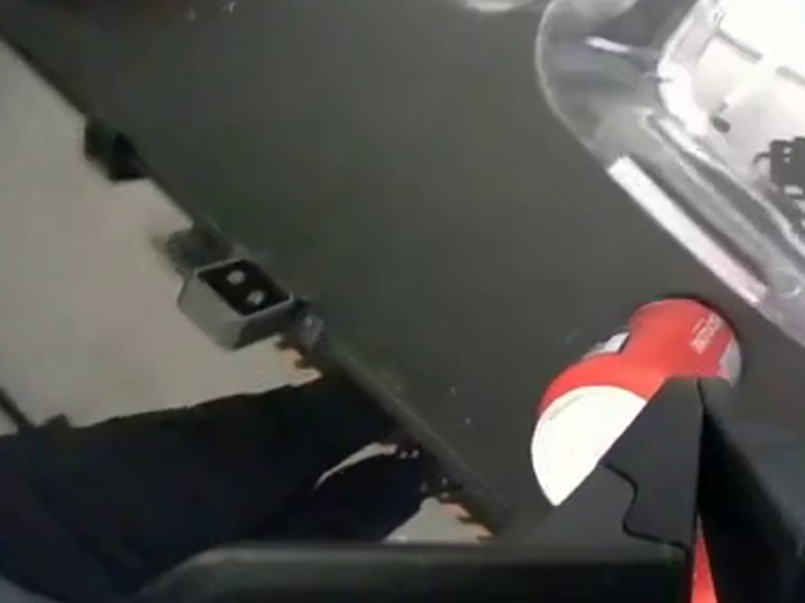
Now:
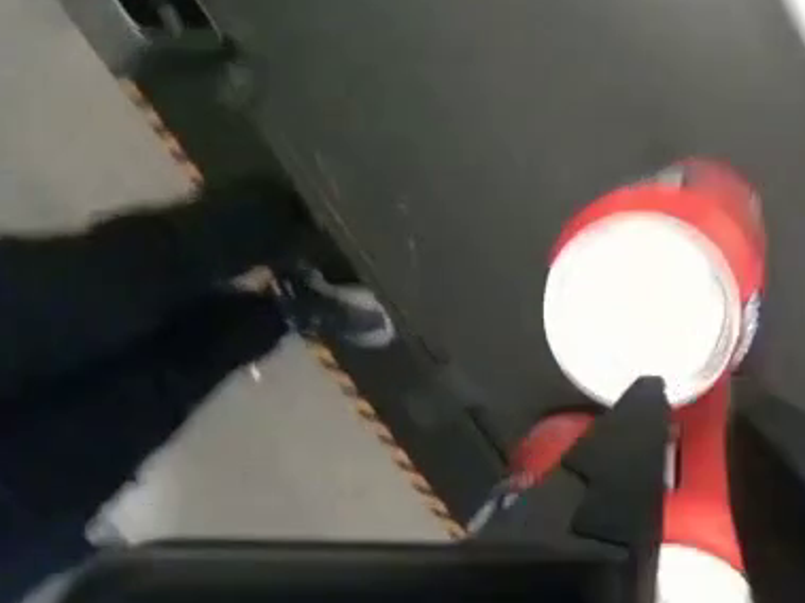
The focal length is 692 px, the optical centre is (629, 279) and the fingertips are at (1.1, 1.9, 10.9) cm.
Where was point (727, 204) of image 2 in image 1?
[663, 349]
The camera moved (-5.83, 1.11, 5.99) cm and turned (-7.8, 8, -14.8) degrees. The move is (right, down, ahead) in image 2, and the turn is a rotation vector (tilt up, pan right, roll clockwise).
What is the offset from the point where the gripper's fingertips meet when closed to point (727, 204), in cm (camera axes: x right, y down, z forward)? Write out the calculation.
Match in image 1: (663, 349)
Lens distortion: small
With the camera's turn undone = (663, 349) rotated by (7.8, -8, 14.8) degrees = (560, 249)
Disparity in x = 560 - 727 = -167 px
Pixels from centre = 560 - 629 = -69 px
Depth = (focal length · move right - pixels from centre · move ahead) / disparity = (692 · (-5.83) - (-69) · 5.99) / (-167) = (-4034.36 - (-413.31)) / (-167) = -3621.05 / (-167) = 21.7 cm
Right of the camera = (x - centre x) · depth / focal length = (727 - 629) · 21.7 / 692 = 3.1 cm
Down from the camera = (y - centre y) · depth / focal length = (204 - 279) · 21.7 / 692 = -2.4 cm
Offset = (right, down, depth) - fingertips = (3.1, -2.4, 21.7) - (1.1, 1.9, 10.9) = (2.0, -4.3, 10.8) cm
Between the fingers? no
